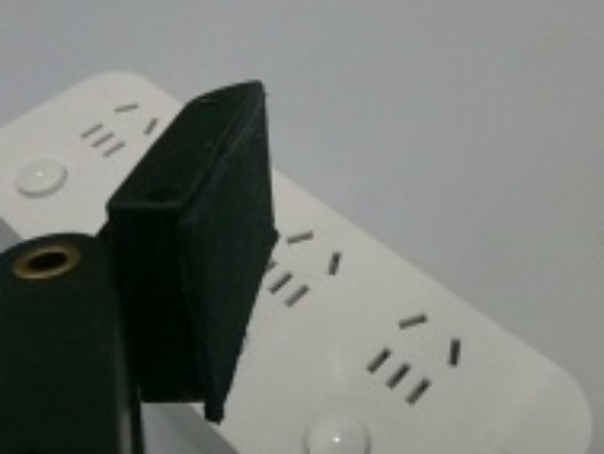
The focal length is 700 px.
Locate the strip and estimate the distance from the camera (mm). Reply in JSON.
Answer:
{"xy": [359, 359], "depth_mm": 179}

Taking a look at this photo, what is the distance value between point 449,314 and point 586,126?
0.13m

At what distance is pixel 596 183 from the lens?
0.810 ft

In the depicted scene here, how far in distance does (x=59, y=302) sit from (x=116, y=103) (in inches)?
7.33

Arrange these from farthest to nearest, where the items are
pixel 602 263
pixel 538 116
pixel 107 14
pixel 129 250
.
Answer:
pixel 107 14 → pixel 538 116 → pixel 602 263 → pixel 129 250

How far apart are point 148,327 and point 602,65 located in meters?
0.27

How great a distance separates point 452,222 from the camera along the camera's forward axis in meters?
0.24

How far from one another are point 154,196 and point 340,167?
0.614 feet

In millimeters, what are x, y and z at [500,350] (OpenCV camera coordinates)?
(51, 32, 176)

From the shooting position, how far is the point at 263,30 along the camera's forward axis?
0.32m

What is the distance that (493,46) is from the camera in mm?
302

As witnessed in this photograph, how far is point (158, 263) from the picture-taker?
7.9 centimetres

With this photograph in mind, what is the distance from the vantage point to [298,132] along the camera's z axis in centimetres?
27.8

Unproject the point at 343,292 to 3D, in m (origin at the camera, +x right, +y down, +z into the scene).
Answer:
(0.012, 0.018, 0.192)

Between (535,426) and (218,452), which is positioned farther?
(218,452)

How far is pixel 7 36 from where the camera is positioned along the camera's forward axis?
33.3 cm

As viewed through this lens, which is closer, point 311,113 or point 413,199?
point 413,199

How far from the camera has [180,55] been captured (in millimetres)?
315
